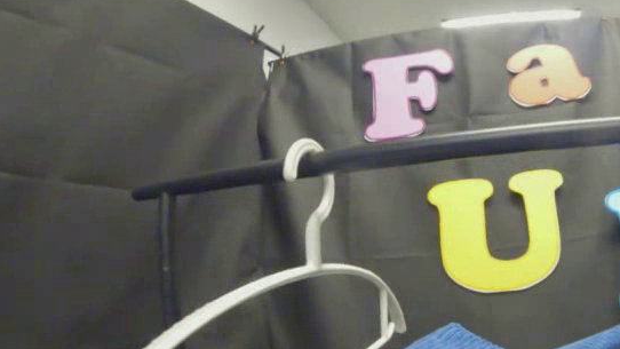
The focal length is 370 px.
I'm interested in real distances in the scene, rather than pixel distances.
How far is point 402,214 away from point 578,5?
99.48 inches

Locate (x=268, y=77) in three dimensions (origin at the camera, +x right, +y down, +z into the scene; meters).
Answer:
(-0.172, -0.425, 1.370)

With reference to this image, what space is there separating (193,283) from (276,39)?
1.159 meters

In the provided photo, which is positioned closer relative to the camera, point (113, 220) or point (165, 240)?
point (165, 240)

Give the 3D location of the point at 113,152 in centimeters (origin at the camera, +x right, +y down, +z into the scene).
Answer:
(-49.6, -6.9, 82.4)

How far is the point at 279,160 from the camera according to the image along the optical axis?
0.262 m

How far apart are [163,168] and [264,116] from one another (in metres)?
0.459

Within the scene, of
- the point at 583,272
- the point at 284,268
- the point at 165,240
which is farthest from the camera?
the point at 284,268

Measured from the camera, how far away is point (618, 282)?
0.563 m

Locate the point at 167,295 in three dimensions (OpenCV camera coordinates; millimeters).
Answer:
(-146, 130, 325)

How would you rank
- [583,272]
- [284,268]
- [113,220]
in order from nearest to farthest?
[583,272], [113,220], [284,268]

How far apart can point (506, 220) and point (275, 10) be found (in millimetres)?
1908

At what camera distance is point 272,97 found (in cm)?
129.4

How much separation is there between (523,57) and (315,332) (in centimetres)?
110.3

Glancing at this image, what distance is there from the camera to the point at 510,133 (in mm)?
186

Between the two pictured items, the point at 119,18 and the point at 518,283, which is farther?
the point at 119,18

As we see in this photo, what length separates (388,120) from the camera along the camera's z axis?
3.454ft

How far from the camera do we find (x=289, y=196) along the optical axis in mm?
1091

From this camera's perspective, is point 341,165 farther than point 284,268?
No

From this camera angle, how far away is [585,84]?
788 mm

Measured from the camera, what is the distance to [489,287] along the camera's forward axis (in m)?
0.730

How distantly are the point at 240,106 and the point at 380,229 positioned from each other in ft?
2.185

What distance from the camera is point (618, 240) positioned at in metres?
0.602
